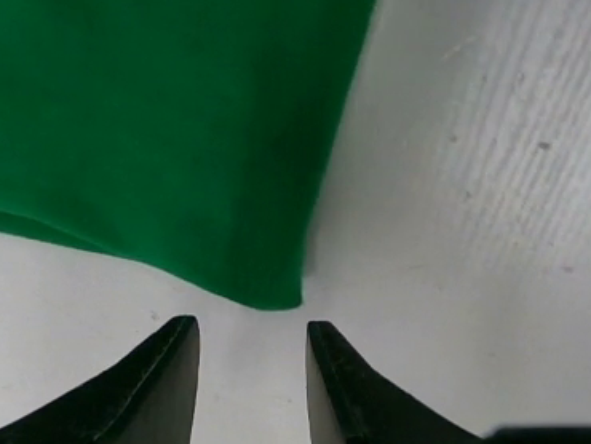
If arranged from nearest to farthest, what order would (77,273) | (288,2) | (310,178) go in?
(288,2)
(310,178)
(77,273)

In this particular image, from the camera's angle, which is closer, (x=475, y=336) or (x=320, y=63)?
(x=320, y=63)

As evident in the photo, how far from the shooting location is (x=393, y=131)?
183mm

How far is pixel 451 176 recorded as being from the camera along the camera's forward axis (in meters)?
0.185

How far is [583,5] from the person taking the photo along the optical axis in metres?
0.166

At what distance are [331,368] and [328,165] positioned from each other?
3.60 inches

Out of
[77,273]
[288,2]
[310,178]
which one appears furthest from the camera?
[77,273]

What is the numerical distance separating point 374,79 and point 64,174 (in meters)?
0.094

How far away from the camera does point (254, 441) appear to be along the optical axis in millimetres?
228

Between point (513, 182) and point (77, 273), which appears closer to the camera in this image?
point (513, 182)

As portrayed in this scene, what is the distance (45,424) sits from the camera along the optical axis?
0.266ft

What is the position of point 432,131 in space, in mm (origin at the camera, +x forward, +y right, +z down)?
(181, 39, -26)

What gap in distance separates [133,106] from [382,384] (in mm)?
114

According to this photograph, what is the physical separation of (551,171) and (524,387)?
7.3cm

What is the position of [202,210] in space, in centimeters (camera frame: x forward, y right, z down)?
(18.8, -2.8, -0.3)

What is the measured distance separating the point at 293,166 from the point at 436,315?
6.7 centimetres

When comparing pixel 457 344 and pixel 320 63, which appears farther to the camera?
pixel 457 344

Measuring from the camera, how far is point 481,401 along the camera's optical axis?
8.27 inches

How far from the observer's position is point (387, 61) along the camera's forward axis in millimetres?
176

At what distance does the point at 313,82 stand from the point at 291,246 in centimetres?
5.0

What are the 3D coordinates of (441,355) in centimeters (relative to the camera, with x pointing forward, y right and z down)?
(20.6, 4.8, 4.4)

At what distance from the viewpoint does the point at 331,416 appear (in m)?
0.096

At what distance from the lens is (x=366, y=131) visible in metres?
0.184
